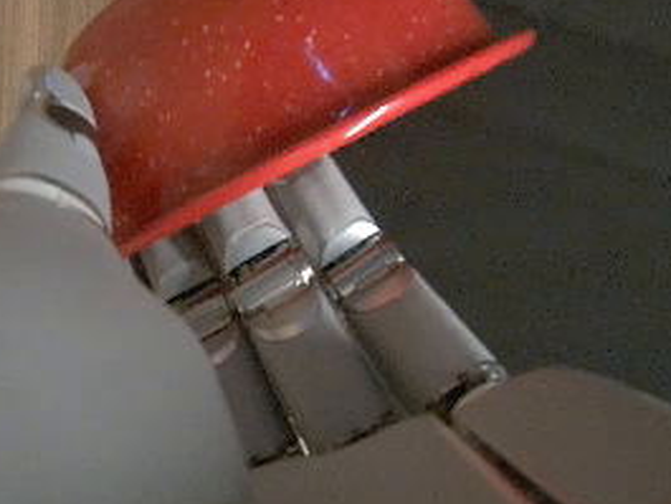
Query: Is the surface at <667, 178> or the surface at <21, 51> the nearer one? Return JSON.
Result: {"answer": "surface at <21, 51>"}
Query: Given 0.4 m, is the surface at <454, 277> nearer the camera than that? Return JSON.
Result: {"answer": false}
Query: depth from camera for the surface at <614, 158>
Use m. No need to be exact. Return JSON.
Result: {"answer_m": 0.60}
